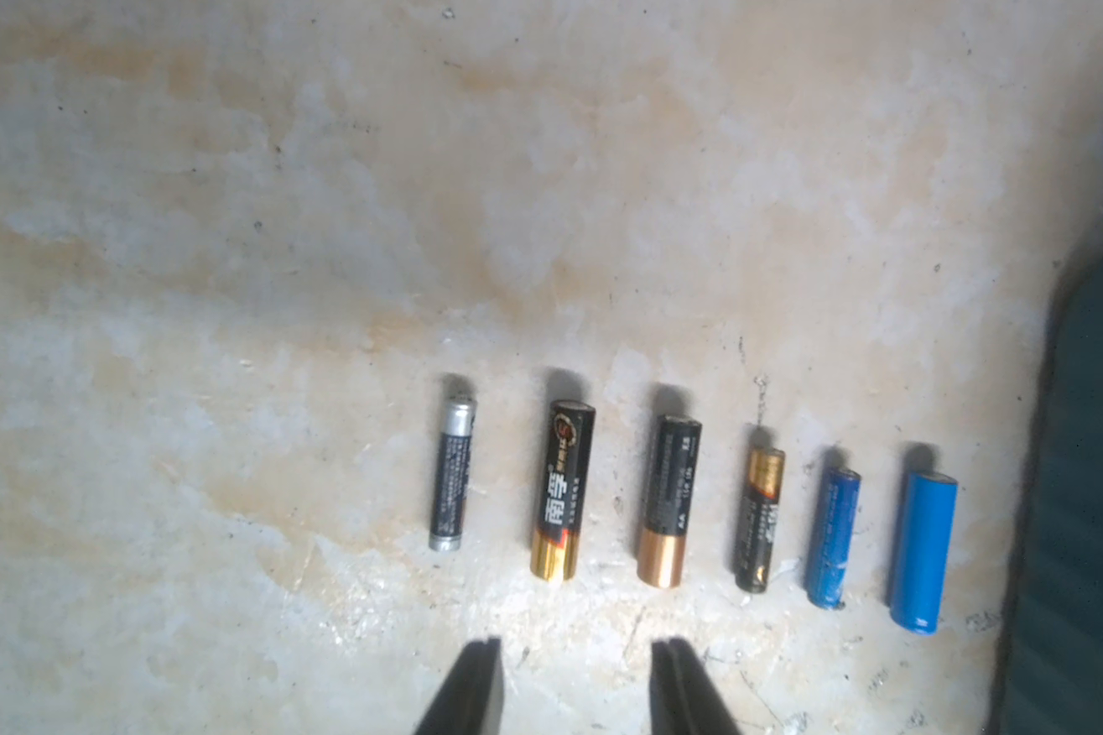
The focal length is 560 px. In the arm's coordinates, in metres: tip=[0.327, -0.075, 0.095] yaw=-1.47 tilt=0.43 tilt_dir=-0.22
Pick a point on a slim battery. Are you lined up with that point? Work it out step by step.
Slim battery: at (569, 438)
Where the gripper would land: (559, 518)
Gap right in the image ≈ 0.002 m
Gap up in the image ≈ 0.022 m
Image right, in the arm's axes = (cos(yaw), sin(yaw)) = (cos(-1.47), sin(-1.47)) = (0.101, -0.995)
Image up, in the arm's axes = (-sin(yaw), cos(yaw)) = (0.995, 0.101)
Move = gap right × image right + gap up × image up = 0.002 × (0.101, -0.995) + 0.022 × (0.995, 0.101) = (0.022, 0.000) m
Goal = tip + move = (0.327, -0.075) + (0.022, 0.000) = (0.349, -0.075) m
Length of the move = √(0.022² + 0.000²) = 0.022 m
Lined up (within 0.02 m)? 0.022 ≥ 0.02, so no
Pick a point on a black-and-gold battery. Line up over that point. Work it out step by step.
Black-and-gold battery: at (674, 456)
Where the gripper would land: (559, 518)
Gap right in the image ≈ 0.034 m
Gap up in the image ≈ 0.017 m
Image right, in the arm's axes = (cos(yaw), sin(yaw)) = (cos(-1.47), sin(-1.47)) = (0.101, -0.995)
Image up, in the arm's axes = (-sin(yaw), cos(yaw)) = (0.995, 0.101)
Move = gap right × image right + gap up × image up = 0.034 × (0.101, -0.995) + 0.017 × (0.995, 0.101) = (0.020, -0.032) m
Goal = tip + move = (0.327, -0.075) + (0.020, -0.032) = (0.347, -0.107) m
Length of the move = √(0.020² + (-0.032)²) = 0.038 m
Lined up to begin with (within 0.02 m)? 0.038 ≥ 0.02, so no
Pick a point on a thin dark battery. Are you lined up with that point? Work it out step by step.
Thin dark battery: at (764, 473)
Where the gripper would land: (559, 518)
Gap right in the image ≈ 0.064 m
Gap up in the image ≈ 0.009 m
Image right, in the arm's axes = (cos(yaw), sin(yaw)) = (cos(-1.47), sin(-1.47)) = (0.101, -0.995)
Image up, in the arm's axes = (-sin(yaw), cos(yaw)) = (0.995, 0.101)
Move = gap right × image right + gap up × image up = 0.064 × (0.101, -0.995) + 0.009 × (0.995, 0.101) = (0.015, -0.063) m
Goal = tip + move = (0.327, -0.075) + (0.015, -0.063) = (0.342, -0.138) m
Length of the move = √(0.015² + (-0.063)²) = 0.065 m
Lined up (within 0.02 m)? 0.065 ≥ 0.02, so no
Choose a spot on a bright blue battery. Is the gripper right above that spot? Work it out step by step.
Bright blue battery: at (932, 490)
Where the gripper would land: (559, 518)
Gap right in the image ≈ 0.120 m
Gap up in the image ≈ 0.003 m
Image right, in the arm's axes = (cos(yaw), sin(yaw)) = (cos(-1.47), sin(-1.47)) = (0.101, -0.995)
Image up, in the arm's axes = (-sin(yaw), cos(yaw)) = (0.995, 0.101)
Move = gap right × image right + gap up × image up = 0.120 × (0.101, -0.995) + 0.003 × (0.995, 0.101) = (0.015, -0.119) m
Goal = tip + move = (0.327, -0.075) + (0.015, -0.119) = (0.342, -0.194) m
Length of the move = √(0.015² + (-0.119)²) = 0.120 m
Lined up (within 0.02 m)? 0.120 ≥ 0.02, so no
